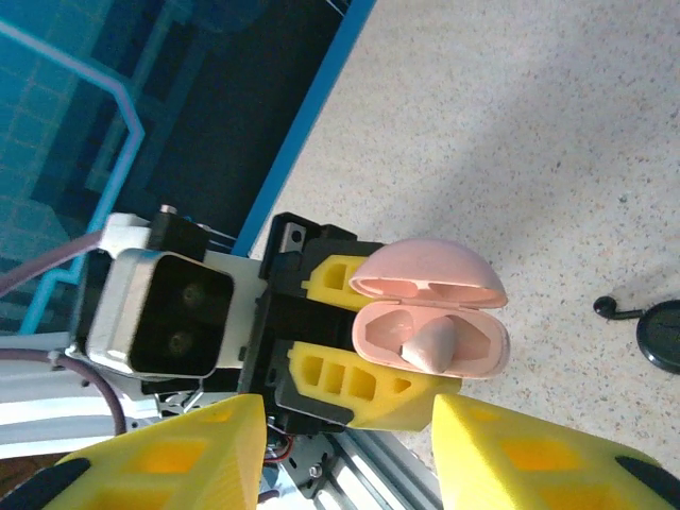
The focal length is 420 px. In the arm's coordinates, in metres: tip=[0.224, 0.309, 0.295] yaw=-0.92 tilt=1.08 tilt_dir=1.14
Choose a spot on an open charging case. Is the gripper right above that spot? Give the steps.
Open charging case: pixel (425, 278)
Where the gripper would land: (623, 435)
Error right in the picture ≈ 0.008 m (measured in the arm's xy plane; from this camera angle, the point appears left of the landing spot)
Error up in the picture ≈ 0.038 m
Picture right, in the arm's axes = (cos(yaw), sin(yaw)) = (cos(-0.92), sin(-0.92)) = (0.606, -0.796)
Picture up, in the arm's axes = (-sin(yaw), cos(yaw)) = (0.796, 0.606)
Move = error right · picture right + error up · picture up = 0.008 · (0.606, -0.796) + 0.038 · (0.796, 0.606) = (0.035, 0.017) m
Target = tip + move = (0.224, 0.309) + (0.035, 0.017) = (0.259, 0.326) m
Length of the move = √(0.035² + 0.017²) = 0.039 m
Lined up (within 0.02 m)? 0.039 ≥ 0.02, so no
